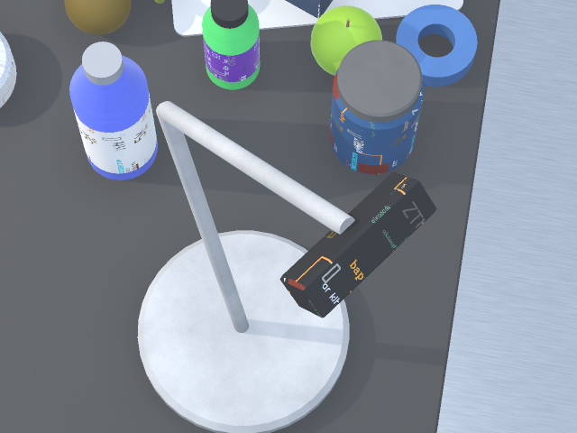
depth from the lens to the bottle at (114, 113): 1.23 metres
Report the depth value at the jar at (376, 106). 1.24 metres
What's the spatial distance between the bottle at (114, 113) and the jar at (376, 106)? 0.20 metres
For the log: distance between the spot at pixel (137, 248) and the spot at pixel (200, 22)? 0.21 metres
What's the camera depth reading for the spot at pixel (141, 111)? 1.25 metres
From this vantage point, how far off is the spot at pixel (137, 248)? 1.32 metres
